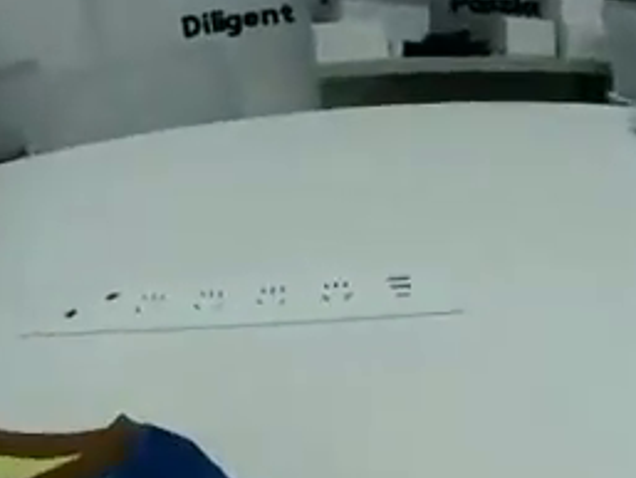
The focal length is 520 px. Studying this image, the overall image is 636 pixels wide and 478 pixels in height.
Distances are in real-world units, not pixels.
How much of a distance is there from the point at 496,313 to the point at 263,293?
152 mm

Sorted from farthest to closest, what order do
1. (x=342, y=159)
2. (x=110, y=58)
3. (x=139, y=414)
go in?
(x=110, y=58) → (x=342, y=159) → (x=139, y=414)

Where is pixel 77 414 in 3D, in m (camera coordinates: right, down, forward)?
(-0.125, 0.093, 0.244)

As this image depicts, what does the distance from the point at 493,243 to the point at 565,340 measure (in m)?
0.124

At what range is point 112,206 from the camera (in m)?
0.540

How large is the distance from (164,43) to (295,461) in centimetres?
245.1

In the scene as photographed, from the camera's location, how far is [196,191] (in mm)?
552

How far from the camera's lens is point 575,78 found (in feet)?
7.457

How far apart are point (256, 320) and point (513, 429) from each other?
0.167 m

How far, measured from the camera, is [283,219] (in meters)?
0.456

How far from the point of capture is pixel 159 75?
955 mm

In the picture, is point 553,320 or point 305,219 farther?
point 305,219

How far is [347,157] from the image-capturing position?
24.10 inches

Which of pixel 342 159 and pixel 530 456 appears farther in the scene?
pixel 342 159

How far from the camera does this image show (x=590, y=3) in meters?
1.781

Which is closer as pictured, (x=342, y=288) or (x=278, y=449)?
(x=278, y=449)

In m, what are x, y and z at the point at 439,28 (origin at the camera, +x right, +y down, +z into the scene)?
(0.620, -1.008, 2.344)

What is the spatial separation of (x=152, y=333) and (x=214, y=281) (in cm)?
6.8

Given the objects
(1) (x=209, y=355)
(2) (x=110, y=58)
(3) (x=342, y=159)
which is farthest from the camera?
(2) (x=110, y=58)

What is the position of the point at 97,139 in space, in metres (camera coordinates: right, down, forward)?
(-0.431, -0.207, 0.966)

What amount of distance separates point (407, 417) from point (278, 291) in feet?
0.465

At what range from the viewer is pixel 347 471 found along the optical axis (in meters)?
0.206

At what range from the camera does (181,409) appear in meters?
0.246
